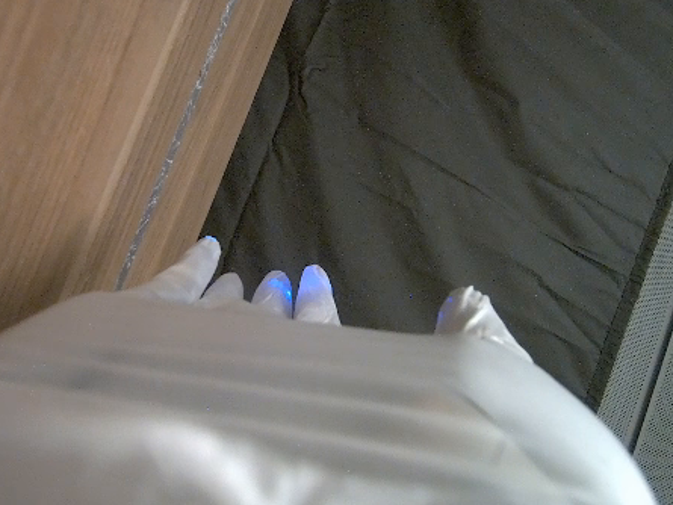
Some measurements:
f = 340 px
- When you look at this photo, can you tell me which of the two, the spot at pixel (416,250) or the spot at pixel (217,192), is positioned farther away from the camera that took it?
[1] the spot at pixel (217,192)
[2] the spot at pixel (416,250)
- 2
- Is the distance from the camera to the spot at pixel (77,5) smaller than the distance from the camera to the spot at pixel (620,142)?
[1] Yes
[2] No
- 1
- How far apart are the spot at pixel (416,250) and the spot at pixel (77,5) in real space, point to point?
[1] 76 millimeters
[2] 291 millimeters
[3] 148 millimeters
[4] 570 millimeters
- 4
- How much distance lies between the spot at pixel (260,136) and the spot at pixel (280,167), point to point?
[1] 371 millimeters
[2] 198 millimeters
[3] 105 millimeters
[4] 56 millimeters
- 4
